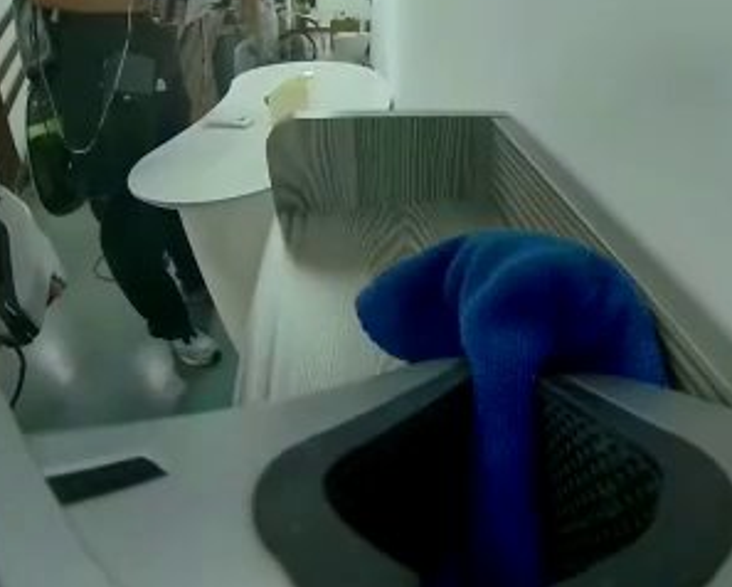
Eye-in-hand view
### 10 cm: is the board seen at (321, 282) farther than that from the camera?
yes

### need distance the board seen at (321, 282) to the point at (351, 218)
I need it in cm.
4.8 cm

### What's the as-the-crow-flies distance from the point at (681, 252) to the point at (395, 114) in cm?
15.5 cm

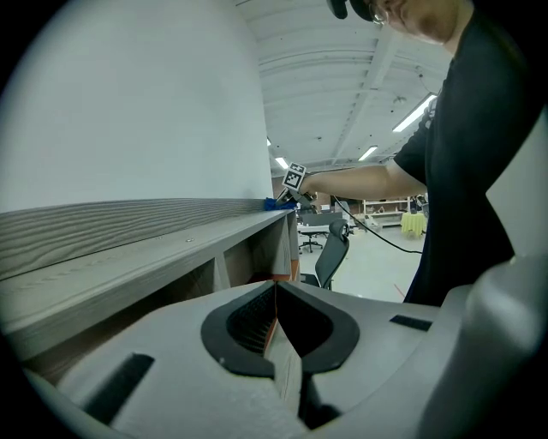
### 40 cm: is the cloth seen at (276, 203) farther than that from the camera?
yes

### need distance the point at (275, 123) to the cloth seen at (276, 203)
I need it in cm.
243.6 cm

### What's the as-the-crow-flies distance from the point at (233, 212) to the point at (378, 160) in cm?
576.6 cm

